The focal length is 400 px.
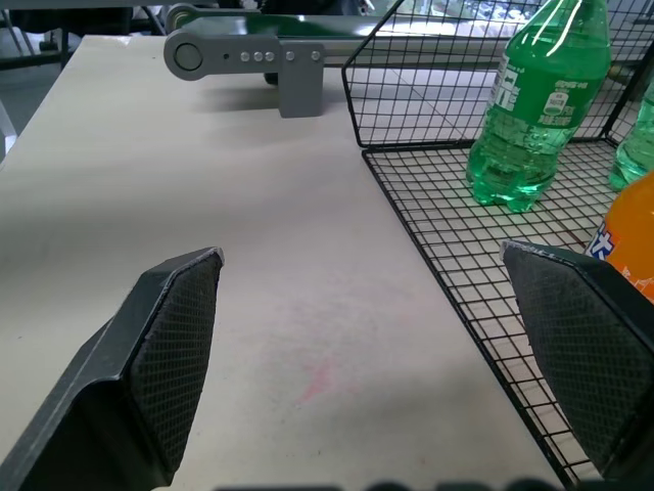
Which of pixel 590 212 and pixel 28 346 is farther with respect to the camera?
pixel 590 212

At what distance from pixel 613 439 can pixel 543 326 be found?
2.5cm

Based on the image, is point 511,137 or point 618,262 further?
point 511,137

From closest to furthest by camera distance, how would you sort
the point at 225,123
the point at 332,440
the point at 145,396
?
1. the point at 145,396
2. the point at 332,440
3. the point at 225,123

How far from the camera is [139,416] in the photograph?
0.06 metres

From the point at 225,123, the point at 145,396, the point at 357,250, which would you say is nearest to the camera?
the point at 145,396

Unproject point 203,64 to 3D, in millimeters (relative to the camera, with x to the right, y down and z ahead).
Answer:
(-110, -168, 376)

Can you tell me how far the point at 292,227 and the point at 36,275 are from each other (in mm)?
147

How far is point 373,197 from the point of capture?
0.960 feet

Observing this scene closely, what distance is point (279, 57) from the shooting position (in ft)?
1.21

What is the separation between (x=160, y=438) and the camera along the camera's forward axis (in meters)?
0.07

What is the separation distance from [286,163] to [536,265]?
0.826 feet

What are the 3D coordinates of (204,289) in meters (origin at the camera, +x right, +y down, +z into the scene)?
(-0.025, 0.010, 0.088)

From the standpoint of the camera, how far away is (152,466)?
6.6cm

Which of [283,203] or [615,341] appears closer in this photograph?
[615,341]

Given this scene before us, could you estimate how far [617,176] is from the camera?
327mm

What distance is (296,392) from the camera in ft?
0.58

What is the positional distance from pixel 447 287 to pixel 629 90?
32.5 cm

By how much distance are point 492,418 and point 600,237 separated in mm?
99

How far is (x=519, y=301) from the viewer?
0.10 metres

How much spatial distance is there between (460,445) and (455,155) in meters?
0.26

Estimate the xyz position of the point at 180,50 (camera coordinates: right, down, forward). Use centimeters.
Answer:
(-13.0, -17.8, 36.8)

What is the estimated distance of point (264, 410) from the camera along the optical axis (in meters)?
0.17
